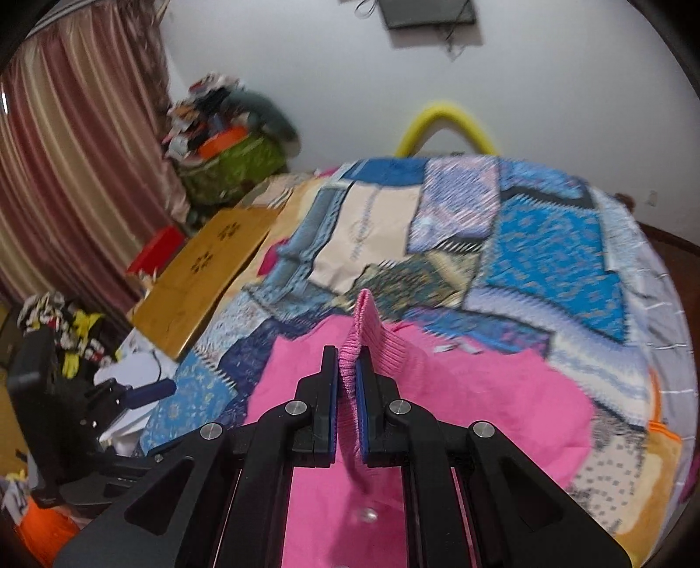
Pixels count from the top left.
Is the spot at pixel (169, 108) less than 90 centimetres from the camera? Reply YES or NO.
NO
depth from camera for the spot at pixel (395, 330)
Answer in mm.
329 millimetres
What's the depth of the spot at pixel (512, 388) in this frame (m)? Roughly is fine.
0.21 metres
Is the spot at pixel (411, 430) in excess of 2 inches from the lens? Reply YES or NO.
YES
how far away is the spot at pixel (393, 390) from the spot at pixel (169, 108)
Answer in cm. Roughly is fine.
218 centimetres
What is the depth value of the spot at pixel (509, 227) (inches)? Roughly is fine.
15 inches
